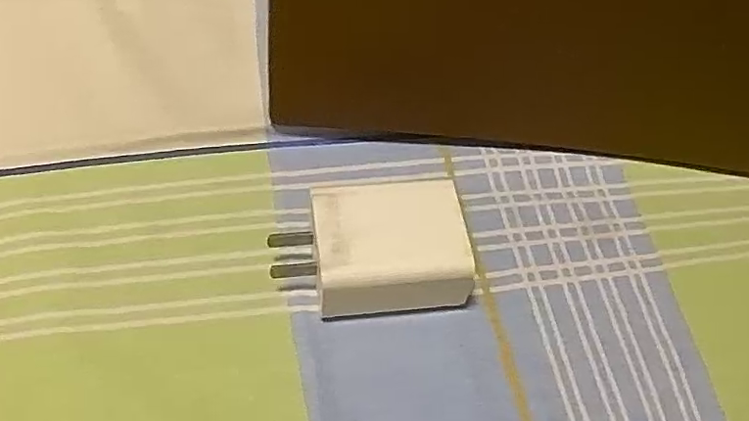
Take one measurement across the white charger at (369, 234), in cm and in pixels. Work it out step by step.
Actual size ≈ 4.4 cm
Endpoints: (365, 183), (376, 313)
Size in the image = √((376 - 365)² + (313 - 183)²) = 130 px
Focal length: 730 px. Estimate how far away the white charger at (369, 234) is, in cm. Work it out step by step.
Distance = focal length · actual size / size in the image = 730 · 4.4 / 130 = 24.7 cm
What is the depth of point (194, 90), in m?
0.289
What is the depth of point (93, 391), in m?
0.223
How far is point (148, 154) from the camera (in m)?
0.270
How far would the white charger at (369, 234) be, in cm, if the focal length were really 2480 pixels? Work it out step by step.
Distance = focal length · actual size / size in the image = 2480 · 4.4 / 130 = 83.9 cm
